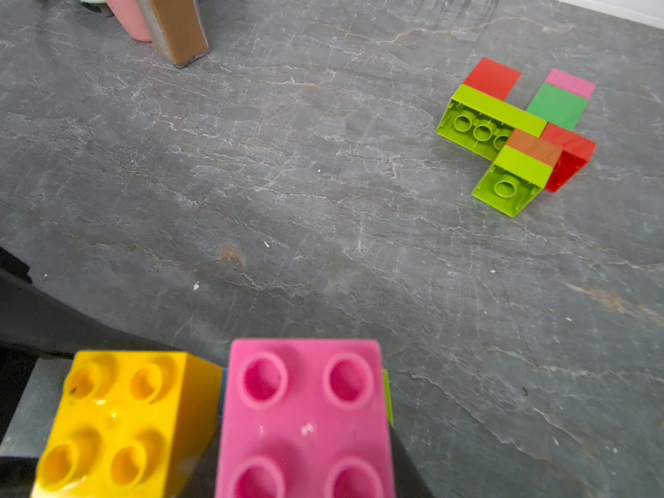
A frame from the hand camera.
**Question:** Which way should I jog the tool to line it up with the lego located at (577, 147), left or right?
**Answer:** Right

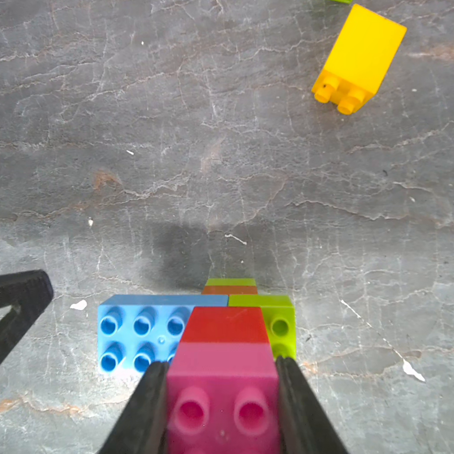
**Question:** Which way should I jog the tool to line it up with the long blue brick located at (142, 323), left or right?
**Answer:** Left

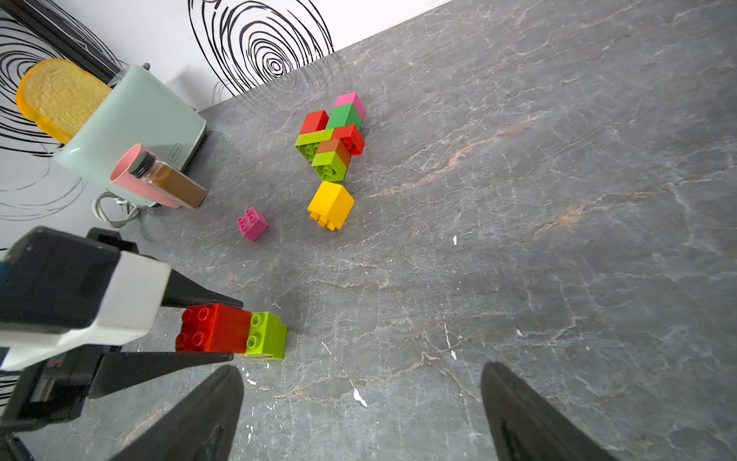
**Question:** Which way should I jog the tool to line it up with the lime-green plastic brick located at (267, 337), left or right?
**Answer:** Left

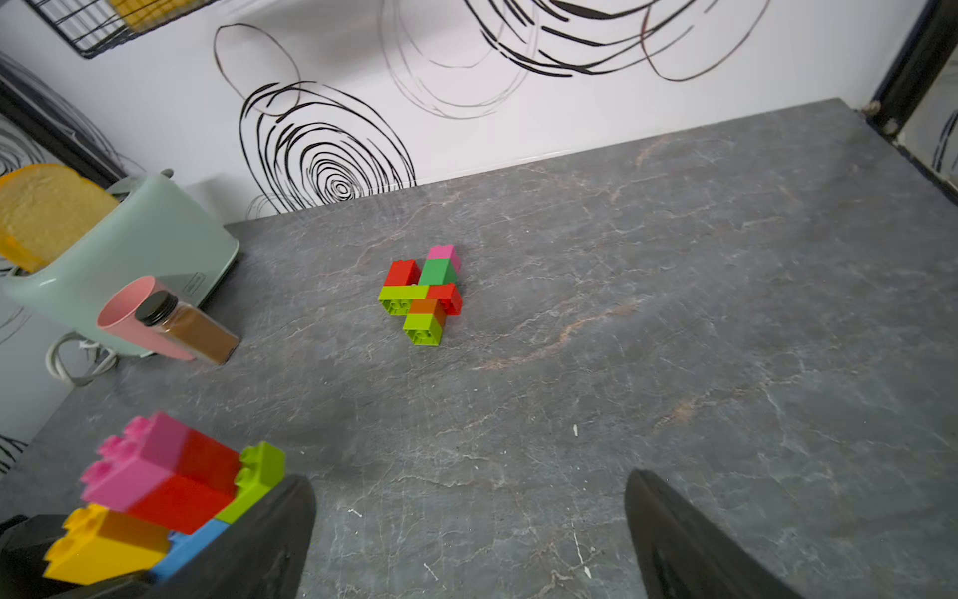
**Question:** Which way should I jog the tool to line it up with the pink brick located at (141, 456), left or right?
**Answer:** Left

